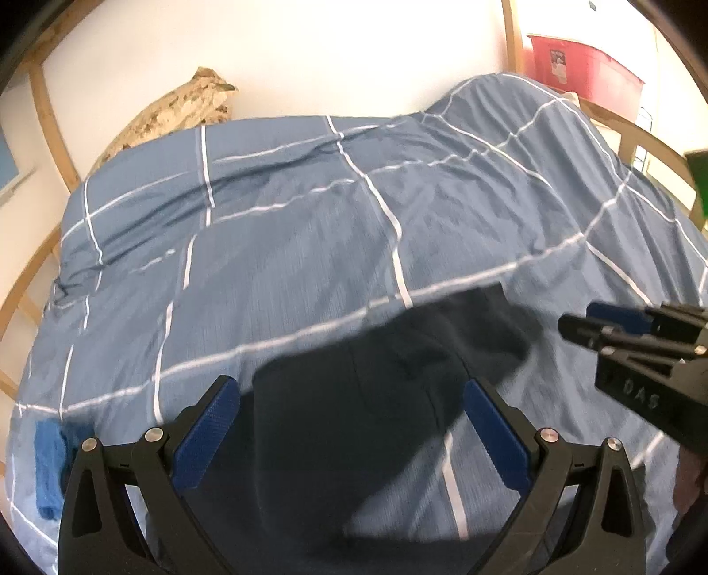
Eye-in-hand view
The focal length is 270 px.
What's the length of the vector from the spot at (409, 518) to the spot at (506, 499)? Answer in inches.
3.2 in
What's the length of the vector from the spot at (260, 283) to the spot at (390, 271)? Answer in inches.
6.1 in
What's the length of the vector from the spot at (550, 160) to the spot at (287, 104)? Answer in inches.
30.6 in
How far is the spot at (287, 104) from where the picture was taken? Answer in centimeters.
70.4 cm
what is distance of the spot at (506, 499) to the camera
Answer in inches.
5.8 in
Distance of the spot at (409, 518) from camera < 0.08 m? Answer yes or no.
no
